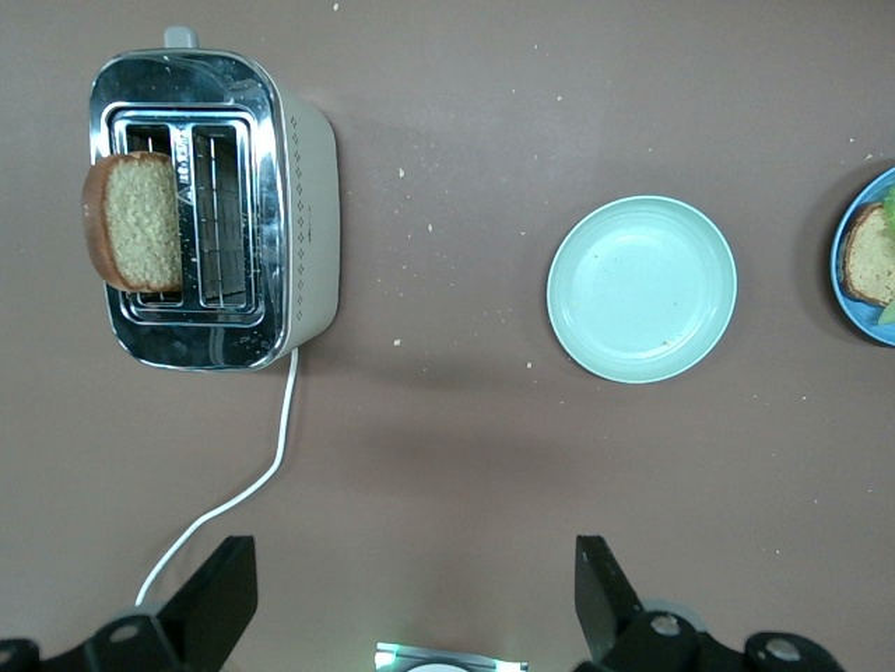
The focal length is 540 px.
- Compute the up-down displacement of the toaster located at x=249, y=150 from the gripper's pointing axis in the gripper's own frame.
- Up by 18.5 cm
- Compute the up-down displacement of the bread slice located at x=132, y=230 from the gripper's pointing axis in the gripper's own frame.
- Up by 12.4 cm
- In the left-right direction, how far is the toaster from the fingers?
- Left by 14.4 cm
- Lateral offset direction of the bread slice located at x=132, y=230 relative to the TCP: left or right?
- Left
- How much more must the gripper move forward for its fingers to be level with the toaster?
- 26.1 cm
